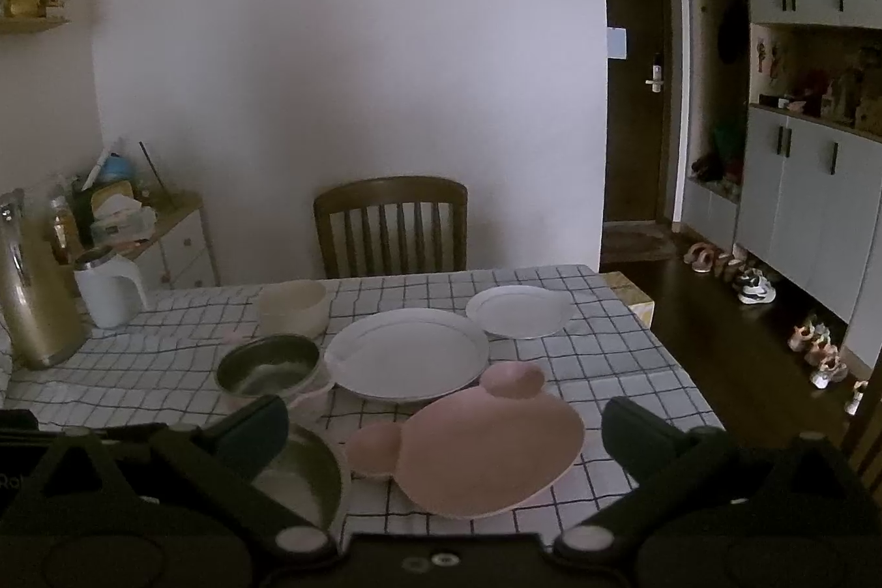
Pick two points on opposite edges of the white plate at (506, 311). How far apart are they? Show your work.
Real span: about 16.1 cm
Edge pixels: (466, 312), (571, 312)
Apparent span = 571 - 466 = 105 px
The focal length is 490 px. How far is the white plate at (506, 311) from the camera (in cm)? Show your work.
Depth = focal length * real span / apparent span = 490 * 16.1 / 105 = 75.1 cm
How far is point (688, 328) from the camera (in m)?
2.04
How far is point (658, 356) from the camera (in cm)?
60.5
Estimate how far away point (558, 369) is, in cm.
59.6
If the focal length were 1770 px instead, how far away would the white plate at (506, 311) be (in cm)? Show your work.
Depth = focal length * real span / apparent span = 1770 * 16.1 / 105 = 271.4 cm
